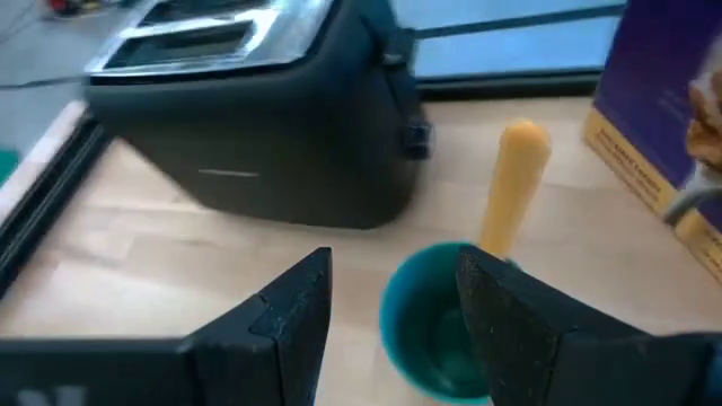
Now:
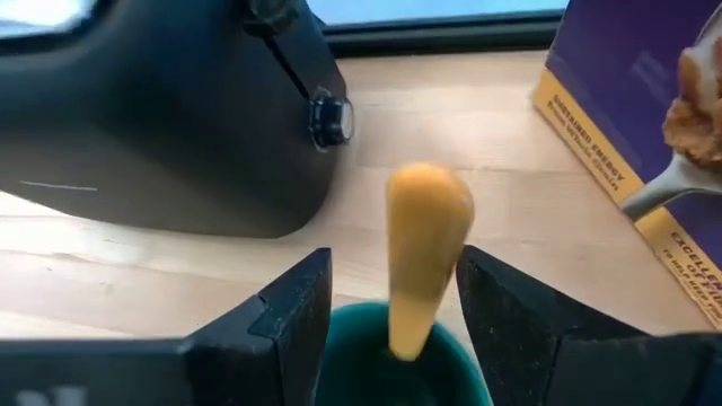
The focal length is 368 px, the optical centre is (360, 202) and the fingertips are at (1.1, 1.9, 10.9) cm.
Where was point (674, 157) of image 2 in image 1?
[696, 165]
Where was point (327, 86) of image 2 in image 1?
[418, 116]
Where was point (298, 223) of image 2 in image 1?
[384, 219]
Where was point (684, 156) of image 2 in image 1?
[704, 163]
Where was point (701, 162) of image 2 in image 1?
[717, 166]
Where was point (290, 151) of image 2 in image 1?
[390, 159]
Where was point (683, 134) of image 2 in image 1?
[699, 145]
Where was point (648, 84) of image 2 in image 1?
[672, 111]
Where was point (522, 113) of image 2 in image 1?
[576, 144]
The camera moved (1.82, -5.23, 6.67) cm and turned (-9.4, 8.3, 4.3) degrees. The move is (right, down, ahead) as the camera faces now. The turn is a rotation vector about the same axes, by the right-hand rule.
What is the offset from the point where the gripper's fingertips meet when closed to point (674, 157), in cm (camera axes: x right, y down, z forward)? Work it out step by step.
In image 1: (696, 165)
Lens distortion: small
Corrected for the turn = (696, 165) rotated by (9.4, -8.3, -4.3) degrees = (613, 88)
Disparity in y = 88 − 157 = -69 px
Pixels from centre = 88 − 202 = -114 px
Depth = (focal length × move down − pixels from centre × move ahead) ÷ disparity = (368 × (-5.23) − (-114) × 6.67) ÷ (-69) = (-1924.64 − (-760.38)) ÷ (-69) = -1164.26 ÷ (-69) = 16.9 cm
Right of the camera ≈ 14.6 cm
Down from the camera ≈ -2.1 cm
From the fingertips = (right, down, depth) − fingertips = (14.6, -2.1, 16.9) − (1.1, 1.9, 10.9) = (13.5, -4.0, 6.0) cm
Would the fingertips close on that exact spot? no
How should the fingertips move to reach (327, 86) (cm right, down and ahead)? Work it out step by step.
In image 1: (418, 116)
Lens distortion: small
Corrected for the turn = (418, 116) rotated by (9.4, -8.3, -4.3) degrees = (357, 48)
Disparity in y = 48 − 86 = -38 px
Pixels from centre = 48 − 202 = -154 px
Depth = (focal length × move down − pixels from centre × move ahead) ÷ disparity = (368 × (-5.23) − (-154) × 6.67) ÷ (-38) = (-1924.64 − (-1027.18)) ÷ (-38) = -897.46 ÷ (-38) = 23.6 cm
Right of the camera = (x − centre x) × depth ÷ focal length = (327 − 360) × 23.6 ÷ 368 = -2.1 cm
Down from the camera = (y − centre y) × depth ÷ focal length = (86 − 202) × 23.6 ÷ 368 = -7.4 cm
From the fingertips = (right, down, depth) − fingertips = (-2.1, -7.4, 23.6) − (1.1, 1.9, 10.9) = (-3.2, -9.3, 12.7) cm
Would the fingertips close on that exact spot? no
